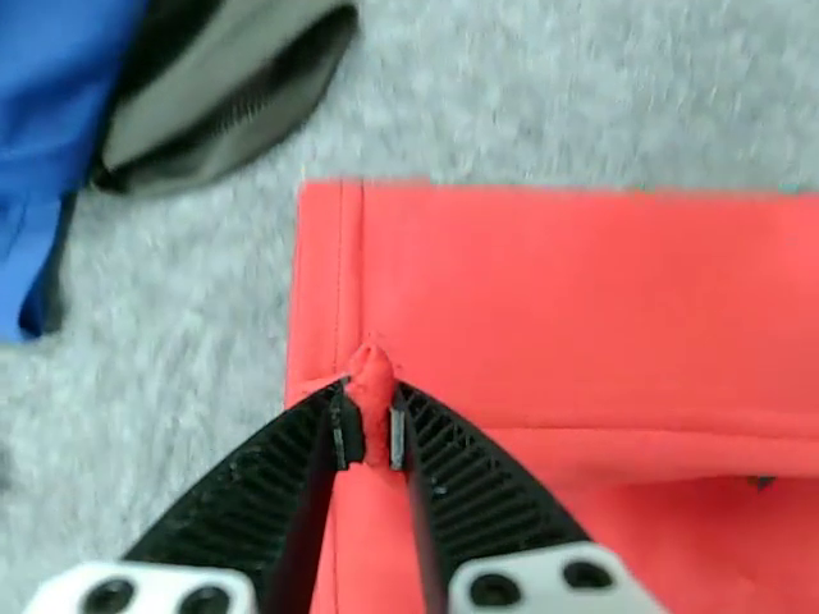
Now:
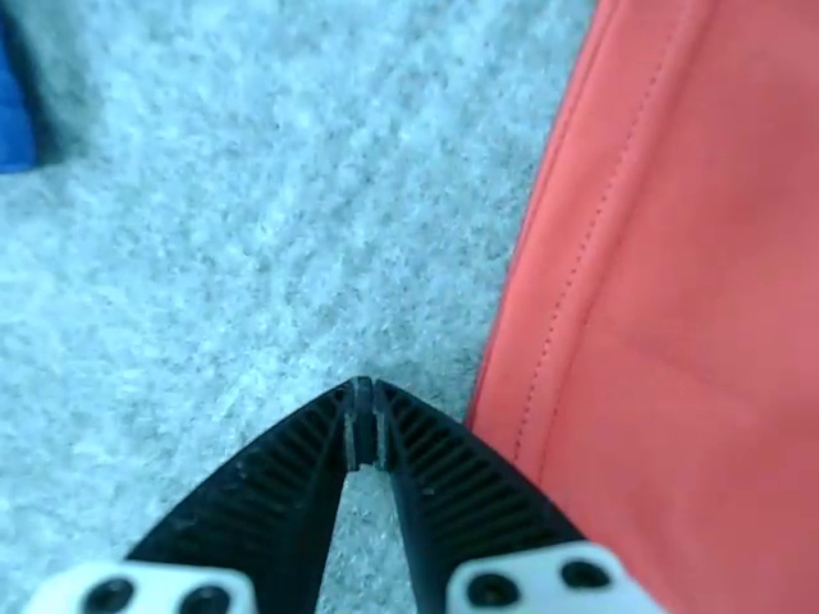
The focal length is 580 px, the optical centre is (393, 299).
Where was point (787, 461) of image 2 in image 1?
hidden
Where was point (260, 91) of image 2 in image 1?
[141, 442]
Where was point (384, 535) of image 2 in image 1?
out of view
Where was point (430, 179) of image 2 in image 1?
hidden
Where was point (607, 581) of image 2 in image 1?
on the gripper
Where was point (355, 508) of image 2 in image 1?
out of view
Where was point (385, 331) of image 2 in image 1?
hidden
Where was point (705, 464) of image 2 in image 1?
hidden
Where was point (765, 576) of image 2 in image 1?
out of view
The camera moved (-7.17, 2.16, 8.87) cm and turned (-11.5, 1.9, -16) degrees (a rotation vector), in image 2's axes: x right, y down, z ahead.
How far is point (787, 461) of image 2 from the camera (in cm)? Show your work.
In image 1: hidden, so can't triangulate
Depth ≈ 12.0 cm
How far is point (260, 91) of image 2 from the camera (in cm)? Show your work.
In image 1: (141, 442)
Lens distortion: small
With the camera's turn undone = (141, 442) rotated by (11.5, -1.9, 16) degrees = (109, 249)
Parallax in y = 249 - 91 = 158 px
Pixels from centre = 249 - 299 = -50 px
Depth = (focal length · move down - pixels from centre · move ahead) / parallax = (580 · 2.16 - (-50) · 8.87) / 158 = (1252.8 - (-443.5)) / 158 = 1696.3 / 158 = 10.7 cm
